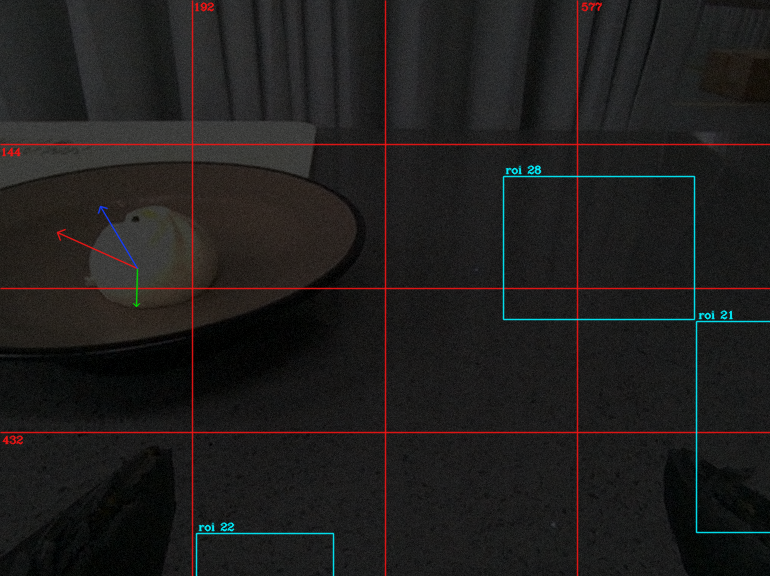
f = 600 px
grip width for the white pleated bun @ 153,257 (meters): 0.057
